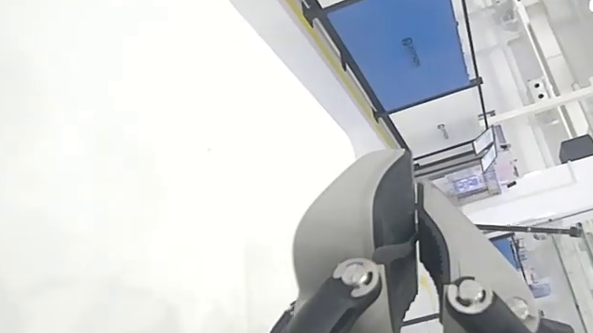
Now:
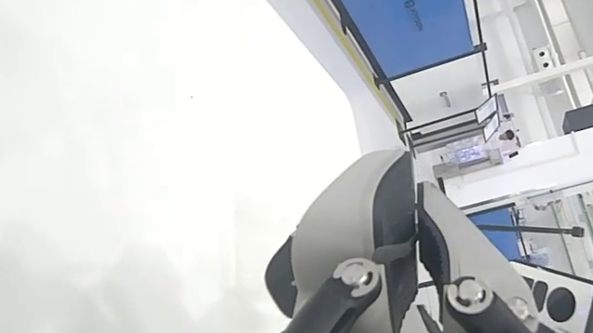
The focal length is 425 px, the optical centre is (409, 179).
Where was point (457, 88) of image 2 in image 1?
[454, 121]
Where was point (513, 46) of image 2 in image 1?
[508, 78]
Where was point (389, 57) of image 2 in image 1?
[388, 91]
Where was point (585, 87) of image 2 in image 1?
[580, 118]
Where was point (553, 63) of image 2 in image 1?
[548, 95]
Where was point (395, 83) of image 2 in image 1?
[393, 116]
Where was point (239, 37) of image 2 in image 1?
[246, 83]
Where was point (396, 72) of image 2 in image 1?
[394, 105]
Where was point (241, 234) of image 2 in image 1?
[246, 266]
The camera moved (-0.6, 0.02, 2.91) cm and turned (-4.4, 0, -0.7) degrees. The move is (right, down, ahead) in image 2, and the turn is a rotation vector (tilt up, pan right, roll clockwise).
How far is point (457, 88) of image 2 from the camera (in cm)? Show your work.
Match in image 1: (454, 121)
Lens distortion: small
Corrected for the turn = (454, 121) rotated by (4.4, 0, 0.7) degrees = (456, 88)
Disparity in x = 456 - 457 = -1 px, too small to triangulate
Estimated depth ≈ 388.0 cm
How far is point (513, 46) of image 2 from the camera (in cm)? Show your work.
Match in image 1: (508, 78)
Lens distortion: small
Corrected for the turn = (508, 78) rotated by (4.4, 0, 0.7) degrees = (512, 44)
Disparity in y = 44 - 46 = -2 px, too small to triangulate
Estimated depth ≈ 490.2 cm
